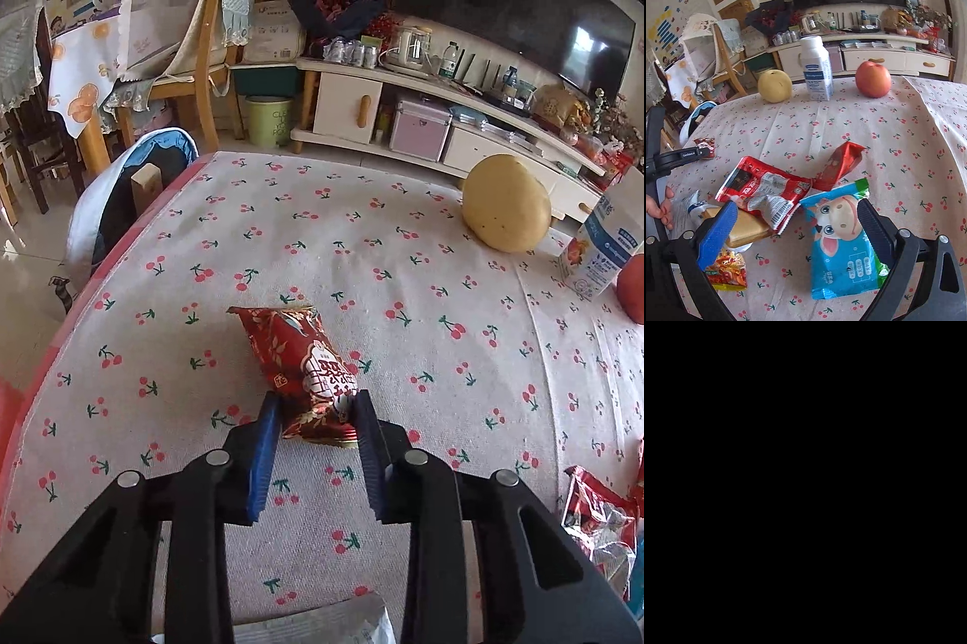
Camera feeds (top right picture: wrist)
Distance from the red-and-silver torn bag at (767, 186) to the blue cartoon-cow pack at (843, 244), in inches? around 4 inches
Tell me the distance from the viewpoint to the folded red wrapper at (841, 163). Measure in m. around 0.16 metres
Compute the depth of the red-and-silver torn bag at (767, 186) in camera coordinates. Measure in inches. around 7 inches
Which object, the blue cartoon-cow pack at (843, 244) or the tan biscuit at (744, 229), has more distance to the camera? the tan biscuit
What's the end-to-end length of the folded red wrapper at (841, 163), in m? around 0.06 metres
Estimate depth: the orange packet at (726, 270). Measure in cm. around 12 centimetres
